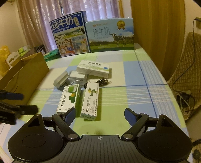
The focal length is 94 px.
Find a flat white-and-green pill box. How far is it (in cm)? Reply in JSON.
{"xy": [93, 68], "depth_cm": 34.7}
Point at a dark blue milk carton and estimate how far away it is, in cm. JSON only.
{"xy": [71, 34], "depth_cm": 49.2}
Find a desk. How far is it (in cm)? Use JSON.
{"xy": [125, 97], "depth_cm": 28.0}
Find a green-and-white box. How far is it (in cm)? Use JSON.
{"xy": [70, 97], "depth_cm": 27.4}
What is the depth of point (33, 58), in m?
0.357
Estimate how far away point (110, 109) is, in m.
0.257
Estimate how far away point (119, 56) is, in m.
0.481
